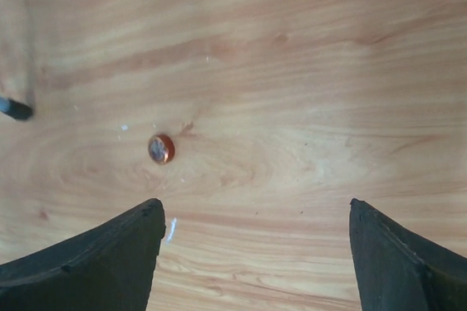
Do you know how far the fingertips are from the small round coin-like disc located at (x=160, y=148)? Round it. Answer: 18 centimetres
